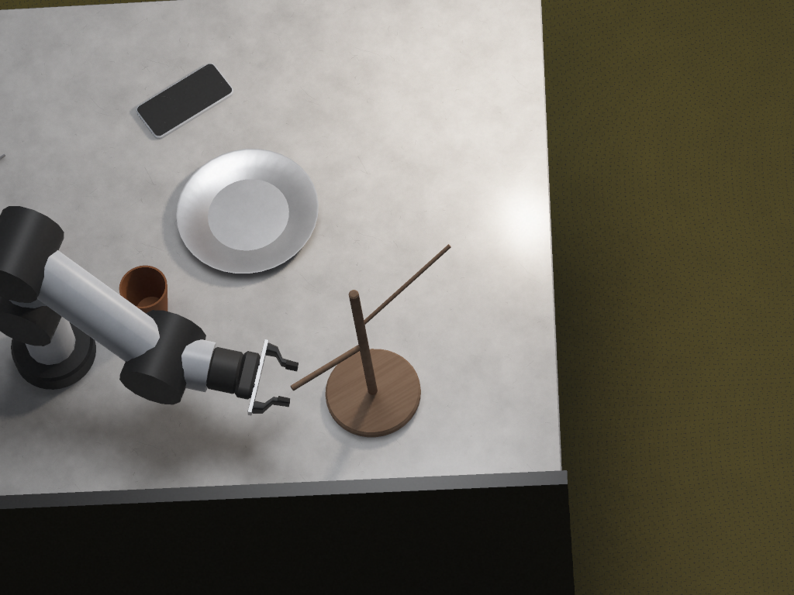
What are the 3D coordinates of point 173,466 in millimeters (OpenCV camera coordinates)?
(-328, 247, 4280)

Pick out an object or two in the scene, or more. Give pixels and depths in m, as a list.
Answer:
- plate [247, 211]: 4.463 m
- phone [184, 101]: 4.559 m

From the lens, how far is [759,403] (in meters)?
5.236

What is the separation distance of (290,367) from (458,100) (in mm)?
588

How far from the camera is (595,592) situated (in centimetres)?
509.4

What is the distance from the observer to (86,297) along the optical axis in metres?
4.098

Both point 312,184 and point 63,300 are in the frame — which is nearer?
point 63,300

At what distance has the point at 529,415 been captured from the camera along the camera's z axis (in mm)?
4272

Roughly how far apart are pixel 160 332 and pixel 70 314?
5.23 inches

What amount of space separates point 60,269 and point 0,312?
0.142 meters

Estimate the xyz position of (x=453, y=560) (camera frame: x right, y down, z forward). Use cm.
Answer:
(8.0, 37.1, 411.4)

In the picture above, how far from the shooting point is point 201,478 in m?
4.267

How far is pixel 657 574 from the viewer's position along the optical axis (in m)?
5.100

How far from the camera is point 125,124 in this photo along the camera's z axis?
14.951 ft

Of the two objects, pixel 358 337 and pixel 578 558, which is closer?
pixel 358 337

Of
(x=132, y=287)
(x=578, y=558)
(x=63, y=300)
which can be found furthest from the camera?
(x=578, y=558)

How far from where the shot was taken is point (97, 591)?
165.32 inches

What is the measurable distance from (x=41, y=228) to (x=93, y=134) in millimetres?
509
